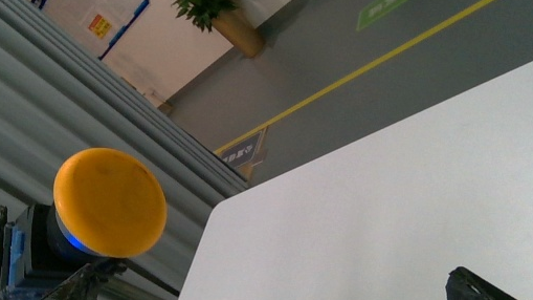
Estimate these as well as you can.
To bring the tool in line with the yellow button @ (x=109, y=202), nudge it left.
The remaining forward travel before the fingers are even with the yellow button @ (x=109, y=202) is four centimetres.
